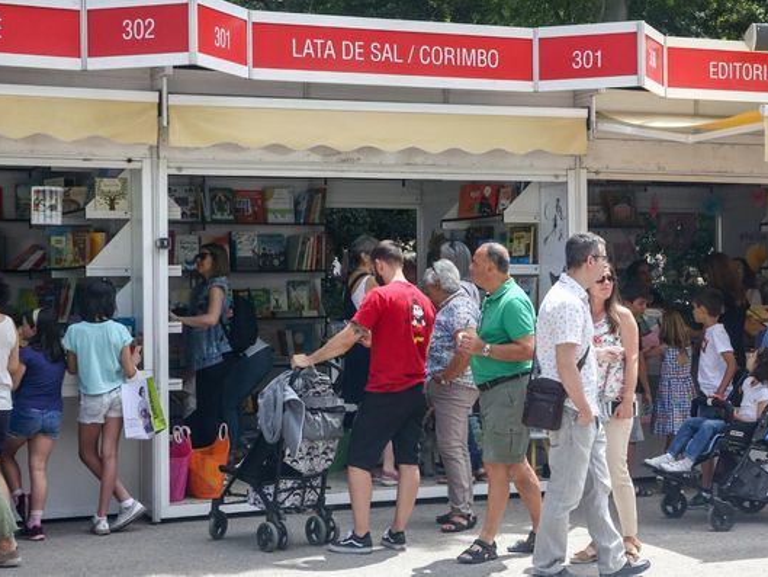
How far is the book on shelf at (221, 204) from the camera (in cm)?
1162.5
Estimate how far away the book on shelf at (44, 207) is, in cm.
882.8
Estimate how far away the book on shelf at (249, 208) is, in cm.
1178.9
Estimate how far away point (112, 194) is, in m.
8.648
